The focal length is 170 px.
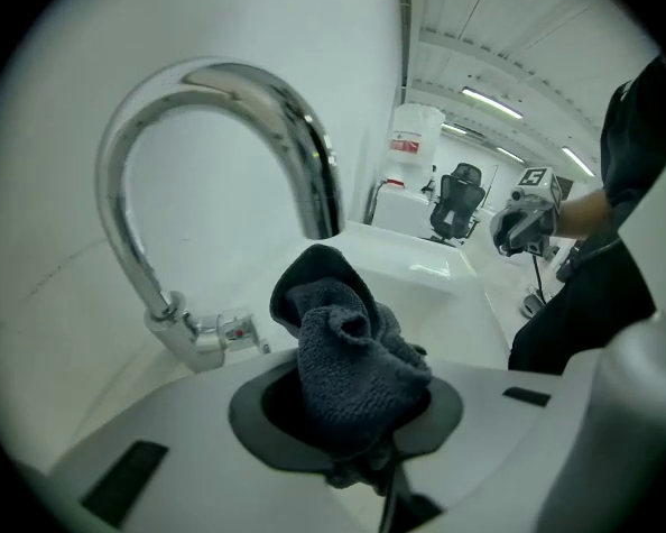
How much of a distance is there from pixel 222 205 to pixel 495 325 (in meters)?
0.568

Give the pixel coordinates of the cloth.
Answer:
(354,356)

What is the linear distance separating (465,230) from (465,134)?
2.525 m

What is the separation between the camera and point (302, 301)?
3.81 inches

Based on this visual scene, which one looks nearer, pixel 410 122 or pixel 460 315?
pixel 460 315

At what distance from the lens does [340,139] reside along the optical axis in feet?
1.637

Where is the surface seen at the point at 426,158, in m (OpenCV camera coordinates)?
(0.464, -0.540, 0.684)

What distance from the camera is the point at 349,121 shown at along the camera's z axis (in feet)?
1.653

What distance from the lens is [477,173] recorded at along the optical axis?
3.970 ft

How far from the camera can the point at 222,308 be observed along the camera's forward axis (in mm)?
237

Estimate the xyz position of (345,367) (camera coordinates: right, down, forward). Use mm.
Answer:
(5, 44, 67)

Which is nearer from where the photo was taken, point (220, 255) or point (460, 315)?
point (220, 255)

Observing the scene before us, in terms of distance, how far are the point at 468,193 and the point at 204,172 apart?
1.991 metres

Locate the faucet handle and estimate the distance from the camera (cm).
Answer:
(236, 332), 15.9 cm

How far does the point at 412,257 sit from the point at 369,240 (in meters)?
0.137

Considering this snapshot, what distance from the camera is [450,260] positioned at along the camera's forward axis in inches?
17.47

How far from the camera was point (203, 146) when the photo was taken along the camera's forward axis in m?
0.145

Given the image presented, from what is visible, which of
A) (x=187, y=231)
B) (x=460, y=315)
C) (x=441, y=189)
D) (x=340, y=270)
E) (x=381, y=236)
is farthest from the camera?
(x=441, y=189)

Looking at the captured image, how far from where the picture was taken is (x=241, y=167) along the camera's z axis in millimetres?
213
